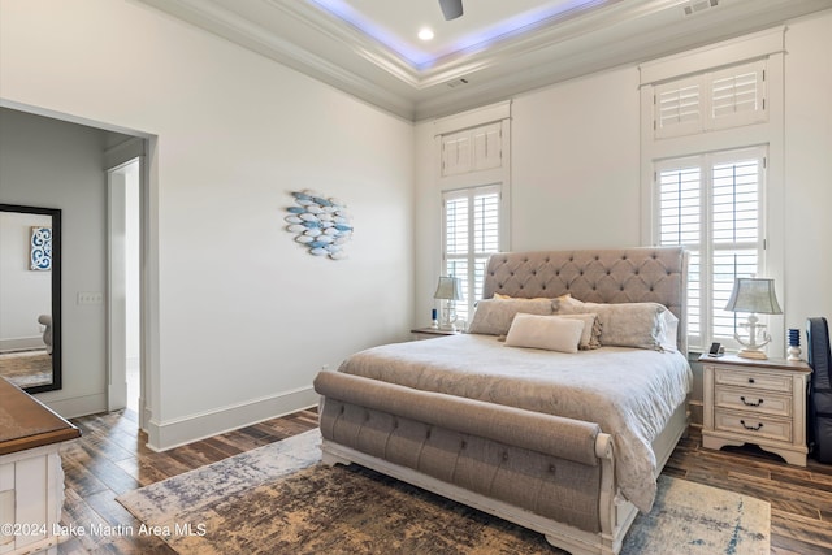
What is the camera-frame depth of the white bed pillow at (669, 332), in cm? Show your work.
Edges: (670, 311), (669, 350)
Physical size parallel to the image plane ≈ 31.7 cm
Apparent size = sqrt((670 - 669)^2 + (350 - 311)^2) = 39 px
Focal length ≈ 440 px
Distance from the camera = focal length * physical size / apparent size = 440 * 31.7 / 39 = 357.6 cm
